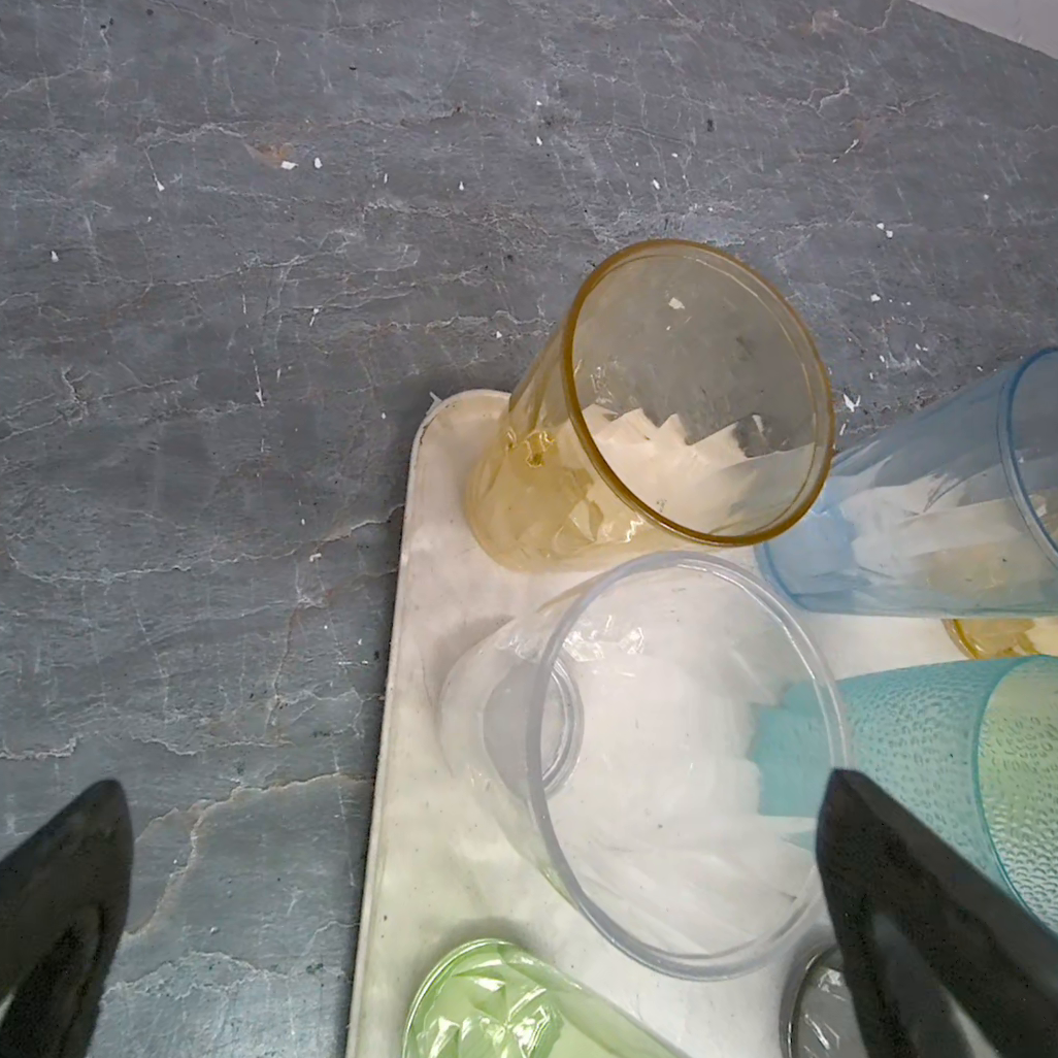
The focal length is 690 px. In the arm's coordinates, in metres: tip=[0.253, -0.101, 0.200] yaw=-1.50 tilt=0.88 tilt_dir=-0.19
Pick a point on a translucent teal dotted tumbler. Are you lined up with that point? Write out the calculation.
Translucent teal dotted tumbler: pixel (1005, 747)
Where the gripper would land if it went straight down: (333, 764)
Offset right in the image ≈ 0.189 m
Offset up in the image ≈ 0.006 m
Image right, in the arm's axes = (cos(yaw), sin(yaw)) = (cos(-1.50), sin(-1.50)) = (0.071, -0.997)
Image up, in the arm's axes = (-sin(yaw), cos(yaw)) = (0.997, 0.071)
Move = offset right · image right + offset up · image up = 0.189 · (0.071, -0.997) + 0.006 · (0.997, 0.071) = (0.019, -0.188) m
Target = tip + move = (0.253, -0.101) + (0.019, -0.188) = (0.272, -0.289) m
Length of the move = √(0.019² + (-0.188)²) = 0.189 m
Lined up (within 0.02 m)? 0.189 ≥ 0.02, so no
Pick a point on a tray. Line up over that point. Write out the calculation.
Tray: pixel (449, 884)
Where the gripper would land if it went straight down: (333, 764)
Offset right in the image ≈ 0.044 m
Offset up in the image ≈ -0.039 m
Image right, in the arm's axes = (cos(yaw), sin(yaw)) = (cos(-1.50), sin(-1.50)) = (0.071, -0.997)
Image up, in the arm's axes = (-sin(yaw), cos(yaw)) = (0.997, 0.071)
Move = offset right · image right + offset up · image up = 0.044 · (0.071, -0.997) + (-0.039) · (0.997, 0.071) = (-0.036, -0.047) m
Target = tip + move = (0.253, -0.101) + (-0.036, -0.047) = (0.217, -0.148) m
Length of the move = √((-0.036)² + (-0.047)²) = 0.059 m
Lined up already (within 0.02 m)? 0.059 ≥ 0.02, so no
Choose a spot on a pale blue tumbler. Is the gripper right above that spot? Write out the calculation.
Pale blue tumbler: pixel (1019, 501)
Where the gripper would land if it went straight down: (333, 764)
Offset right in the image ≈ 0.186 m
Offset up in the image ≈ 0.071 m
Image right, in the arm's axes = (cos(yaw), sin(yaw)) = (cos(-1.50), sin(-1.50)) = (0.071, -0.997)
Image up, in the arm's axes = (-sin(yaw), cos(yaw)) = (0.997, 0.071)
Move = offset right · image right + offset up · image up = 0.186 · (0.071, -0.997) + 0.071 · (0.997, 0.071) = (0.084, -0.180) m
Target = tip + move = (0.253, -0.101) + (0.084, -0.180) = (0.337, -0.281) m
Length of the move = √(0.084² + (-0.180)²) = 0.199 m
Lined up (within 0.02 m)? 0.199 ≥ 0.02, so no
